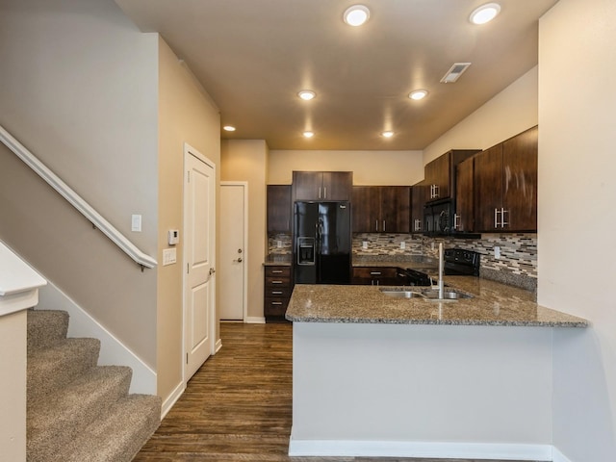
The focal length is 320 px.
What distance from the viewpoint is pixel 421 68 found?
2605mm

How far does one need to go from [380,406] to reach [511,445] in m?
0.80

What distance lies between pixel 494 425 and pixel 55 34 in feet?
12.9

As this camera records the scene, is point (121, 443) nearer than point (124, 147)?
Yes

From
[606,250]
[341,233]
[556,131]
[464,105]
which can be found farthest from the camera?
[341,233]

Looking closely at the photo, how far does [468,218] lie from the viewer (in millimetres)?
2908

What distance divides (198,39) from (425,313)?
236 cm

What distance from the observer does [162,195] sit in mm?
2270

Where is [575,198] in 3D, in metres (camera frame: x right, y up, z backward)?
(1.44, 0.17, -1.71)

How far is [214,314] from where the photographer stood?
341 centimetres

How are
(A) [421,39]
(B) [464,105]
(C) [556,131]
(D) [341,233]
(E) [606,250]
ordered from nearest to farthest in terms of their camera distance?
(E) [606,250] → (C) [556,131] → (A) [421,39] → (B) [464,105] → (D) [341,233]

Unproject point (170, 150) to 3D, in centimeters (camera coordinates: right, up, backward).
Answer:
(-104, 61, -240)

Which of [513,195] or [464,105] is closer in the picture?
[513,195]

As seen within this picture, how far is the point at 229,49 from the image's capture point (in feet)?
7.72

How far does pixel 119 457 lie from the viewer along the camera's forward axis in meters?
1.71

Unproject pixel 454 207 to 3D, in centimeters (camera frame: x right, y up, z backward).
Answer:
(150, 24, -323)

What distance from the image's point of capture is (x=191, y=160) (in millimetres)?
2770

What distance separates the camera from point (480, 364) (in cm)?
189

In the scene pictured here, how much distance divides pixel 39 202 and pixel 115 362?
4.07ft

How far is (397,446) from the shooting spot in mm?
1901

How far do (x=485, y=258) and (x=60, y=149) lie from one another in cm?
383

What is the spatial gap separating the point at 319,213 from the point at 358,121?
1400mm

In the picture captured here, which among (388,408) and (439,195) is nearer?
(388,408)
